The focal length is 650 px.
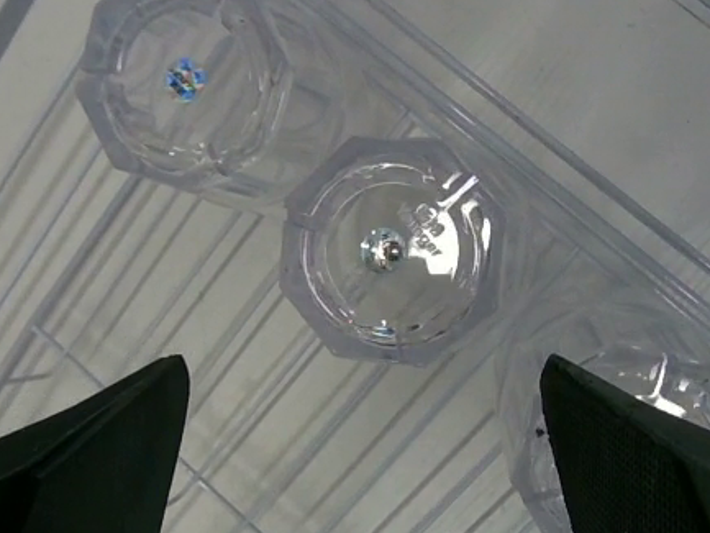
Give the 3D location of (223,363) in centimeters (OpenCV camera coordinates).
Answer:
(-6.4, 4.8, 31.7)

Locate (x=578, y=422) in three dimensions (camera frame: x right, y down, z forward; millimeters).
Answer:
(42, 29, 120)

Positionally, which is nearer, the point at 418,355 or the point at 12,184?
the point at 418,355

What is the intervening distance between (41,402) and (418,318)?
25.6 cm

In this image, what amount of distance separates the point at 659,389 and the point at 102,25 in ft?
0.62

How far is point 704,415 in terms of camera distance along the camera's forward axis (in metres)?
0.16

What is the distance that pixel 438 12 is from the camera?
276 millimetres

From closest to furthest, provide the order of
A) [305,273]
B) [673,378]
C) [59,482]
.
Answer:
[59,482] < [673,378] < [305,273]

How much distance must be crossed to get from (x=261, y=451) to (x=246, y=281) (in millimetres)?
85

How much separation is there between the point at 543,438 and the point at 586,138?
0.477ft

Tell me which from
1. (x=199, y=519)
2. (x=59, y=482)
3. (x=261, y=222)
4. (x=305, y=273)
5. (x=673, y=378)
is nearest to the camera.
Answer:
(x=59, y=482)

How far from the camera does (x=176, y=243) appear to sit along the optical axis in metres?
0.32

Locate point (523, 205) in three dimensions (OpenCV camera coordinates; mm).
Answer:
(72, -26, 276)

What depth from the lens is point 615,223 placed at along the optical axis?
26.7 centimetres

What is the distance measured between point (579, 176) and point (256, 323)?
0.529 ft

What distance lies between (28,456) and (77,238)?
0.27 metres

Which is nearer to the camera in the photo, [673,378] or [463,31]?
[673,378]

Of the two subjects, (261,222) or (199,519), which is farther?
(199,519)

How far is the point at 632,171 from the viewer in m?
0.26

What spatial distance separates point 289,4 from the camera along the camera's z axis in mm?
291

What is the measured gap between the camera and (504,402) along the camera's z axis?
0.937 feet

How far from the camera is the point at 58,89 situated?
32.3cm

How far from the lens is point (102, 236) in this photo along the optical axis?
326 mm
